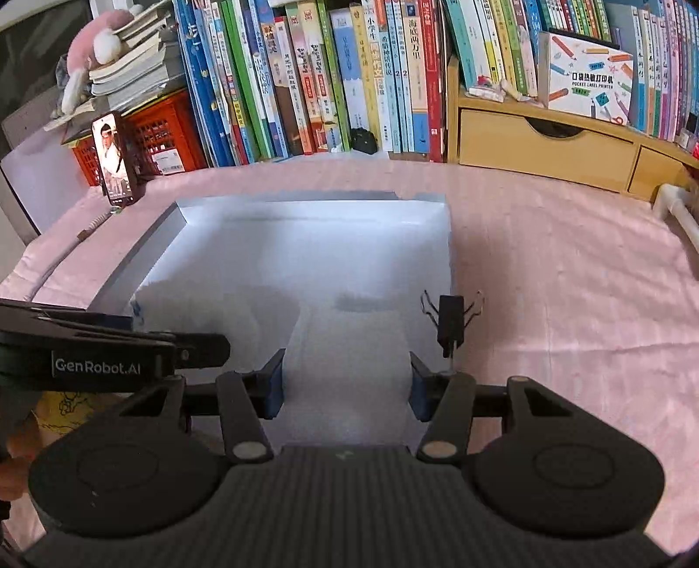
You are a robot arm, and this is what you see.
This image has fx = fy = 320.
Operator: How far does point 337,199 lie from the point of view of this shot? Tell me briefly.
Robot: Close to 29.9 cm.
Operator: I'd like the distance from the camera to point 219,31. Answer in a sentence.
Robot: It's roughly 32.0 cm from the lens.
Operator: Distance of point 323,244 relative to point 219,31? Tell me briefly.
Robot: About 33.7 cm apart.
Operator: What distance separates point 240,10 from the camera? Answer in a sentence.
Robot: The camera is 30.5 cm from point 240,10.
